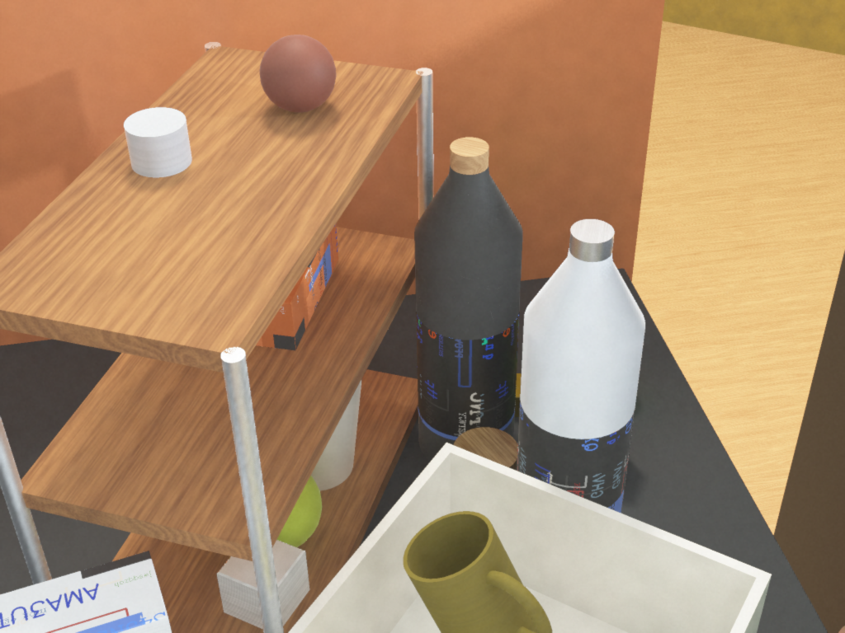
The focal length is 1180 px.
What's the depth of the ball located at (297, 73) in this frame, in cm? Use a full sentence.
Measured from the camera, the ball located at (297, 73) is 85.0 cm away.
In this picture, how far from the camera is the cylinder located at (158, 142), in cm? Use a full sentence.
In camera coordinates, the cylinder located at (158, 142) has a depth of 80.1 cm.
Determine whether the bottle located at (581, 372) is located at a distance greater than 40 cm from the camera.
Yes.
